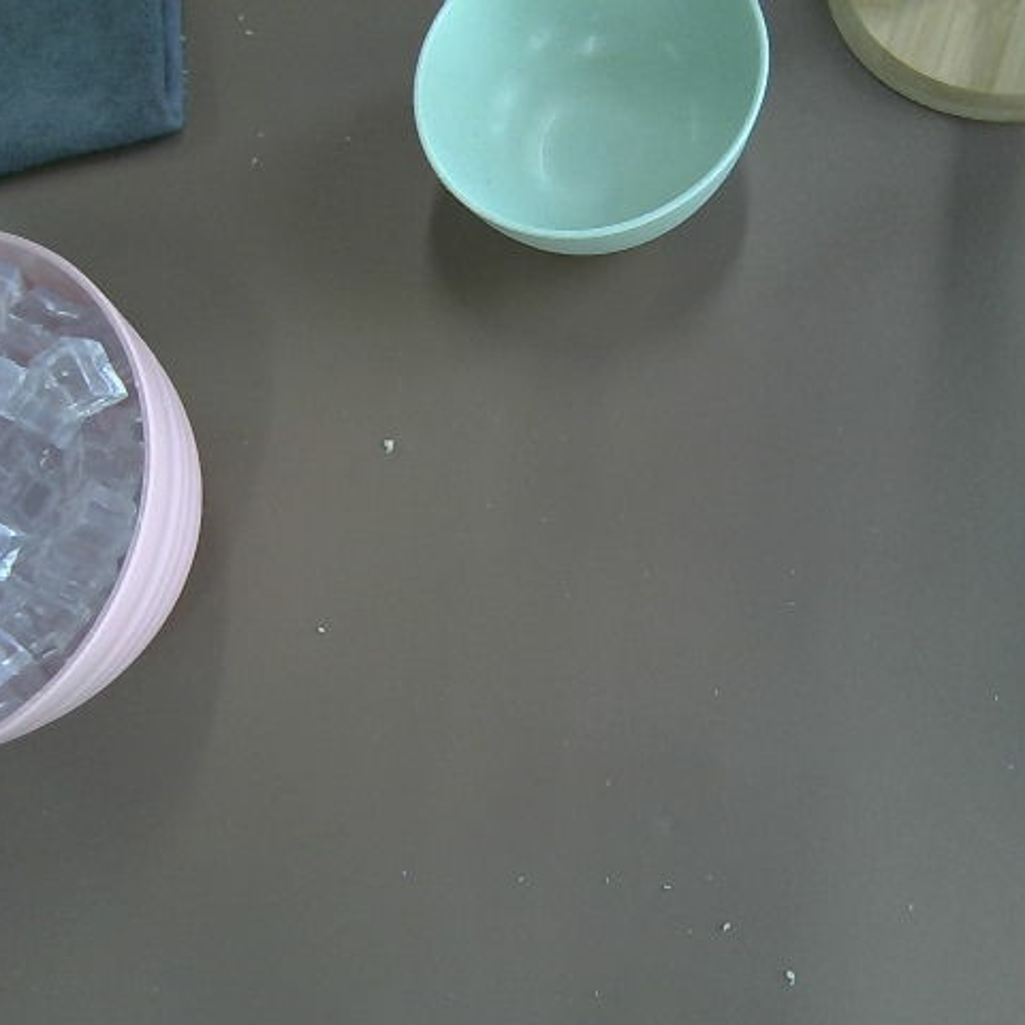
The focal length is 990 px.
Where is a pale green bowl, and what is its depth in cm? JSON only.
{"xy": [584, 122], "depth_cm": 41.9}
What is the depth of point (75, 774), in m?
0.421
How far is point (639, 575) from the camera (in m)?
0.389
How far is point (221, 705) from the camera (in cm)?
41.4
